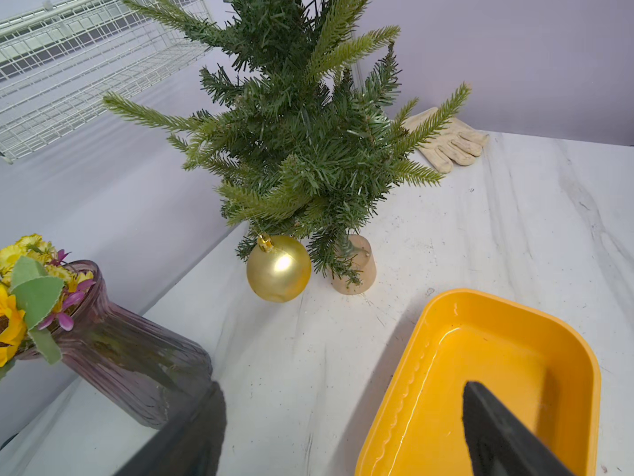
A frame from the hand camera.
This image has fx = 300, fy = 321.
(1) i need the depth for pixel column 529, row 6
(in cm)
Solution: about 50.1 centimetres
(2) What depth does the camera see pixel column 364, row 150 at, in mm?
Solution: about 263 millimetres
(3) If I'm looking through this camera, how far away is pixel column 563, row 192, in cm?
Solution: about 45.9 centimetres
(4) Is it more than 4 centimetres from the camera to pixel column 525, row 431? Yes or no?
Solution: yes
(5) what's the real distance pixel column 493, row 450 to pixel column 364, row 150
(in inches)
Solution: about 8.9 inches
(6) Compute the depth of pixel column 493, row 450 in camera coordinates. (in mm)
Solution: about 76 millimetres
